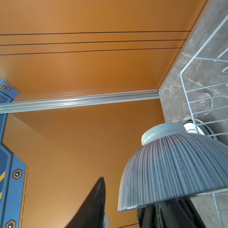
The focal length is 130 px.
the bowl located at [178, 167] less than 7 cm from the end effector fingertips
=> Yes
